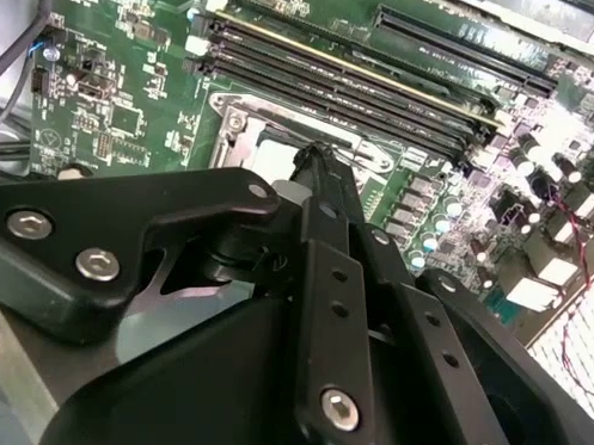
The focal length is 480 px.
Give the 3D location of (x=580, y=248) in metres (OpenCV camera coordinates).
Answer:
(0.151, 0.014, 0.253)

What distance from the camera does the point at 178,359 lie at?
2.77 inches

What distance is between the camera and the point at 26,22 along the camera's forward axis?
24.3 centimetres

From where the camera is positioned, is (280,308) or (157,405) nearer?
(157,405)

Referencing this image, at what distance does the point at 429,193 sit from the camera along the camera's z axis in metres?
0.265

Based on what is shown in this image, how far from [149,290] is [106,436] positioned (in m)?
0.043

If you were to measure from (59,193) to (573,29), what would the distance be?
156 millimetres

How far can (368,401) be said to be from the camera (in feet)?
0.226

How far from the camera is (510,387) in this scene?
0.329 feet

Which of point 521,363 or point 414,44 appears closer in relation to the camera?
point 521,363

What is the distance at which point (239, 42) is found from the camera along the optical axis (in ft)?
0.740

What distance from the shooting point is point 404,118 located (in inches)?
9.45

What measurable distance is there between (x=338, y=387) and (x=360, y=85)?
19.0 cm

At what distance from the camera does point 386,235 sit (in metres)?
0.134

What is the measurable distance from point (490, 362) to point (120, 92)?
0.220 metres

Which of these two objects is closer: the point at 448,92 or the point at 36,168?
the point at 448,92

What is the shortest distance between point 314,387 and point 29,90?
0.886 ft

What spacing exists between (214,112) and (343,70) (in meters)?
0.071

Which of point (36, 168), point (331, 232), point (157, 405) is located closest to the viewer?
point (157, 405)

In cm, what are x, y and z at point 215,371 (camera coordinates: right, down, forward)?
(-1.2, 2.2, 7.2)

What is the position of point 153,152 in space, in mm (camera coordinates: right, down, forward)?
(-81, -40, 265)

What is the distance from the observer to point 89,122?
0.847 feet

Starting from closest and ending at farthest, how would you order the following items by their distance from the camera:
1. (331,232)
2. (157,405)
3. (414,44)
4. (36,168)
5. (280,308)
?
(157,405) < (280,308) < (331,232) < (414,44) < (36,168)
